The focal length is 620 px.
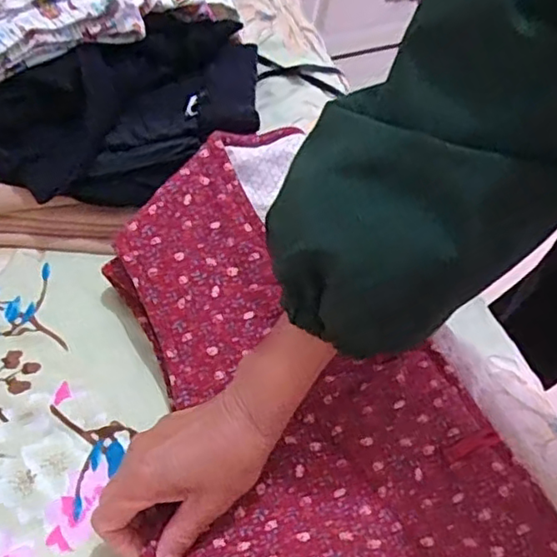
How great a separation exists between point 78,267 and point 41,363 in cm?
9.0

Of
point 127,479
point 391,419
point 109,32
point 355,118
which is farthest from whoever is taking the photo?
point 109,32

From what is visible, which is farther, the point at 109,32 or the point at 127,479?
the point at 109,32

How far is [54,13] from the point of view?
476 mm

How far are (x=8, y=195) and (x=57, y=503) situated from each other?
0.25 m

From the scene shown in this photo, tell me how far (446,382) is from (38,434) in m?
0.29

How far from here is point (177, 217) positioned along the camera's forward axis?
447mm

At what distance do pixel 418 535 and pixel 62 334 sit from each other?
29.1cm

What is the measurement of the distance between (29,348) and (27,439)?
0.07m

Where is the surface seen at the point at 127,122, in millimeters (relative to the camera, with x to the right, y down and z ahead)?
(-124, -123, 497)

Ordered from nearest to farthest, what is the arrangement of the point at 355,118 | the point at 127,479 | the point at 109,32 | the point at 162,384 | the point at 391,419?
1. the point at 355,118
2. the point at 127,479
3. the point at 391,419
4. the point at 162,384
5. the point at 109,32

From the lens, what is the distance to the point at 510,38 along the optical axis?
10.26 inches

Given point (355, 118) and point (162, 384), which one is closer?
point (355, 118)

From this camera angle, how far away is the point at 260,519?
0.37 metres

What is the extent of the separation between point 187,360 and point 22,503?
5.79 inches

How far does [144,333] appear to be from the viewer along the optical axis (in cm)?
47.5

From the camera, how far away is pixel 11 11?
471 millimetres

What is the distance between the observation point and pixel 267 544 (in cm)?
36.0

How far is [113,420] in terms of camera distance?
428mm

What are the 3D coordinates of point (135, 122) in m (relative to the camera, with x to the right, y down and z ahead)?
(-0.118, -0.123, 0.498)

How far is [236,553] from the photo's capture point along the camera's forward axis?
1.175 feet

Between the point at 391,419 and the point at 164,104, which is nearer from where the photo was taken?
the point at 391,419

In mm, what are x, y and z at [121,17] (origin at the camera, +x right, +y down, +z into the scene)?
(-129, -207, 501)
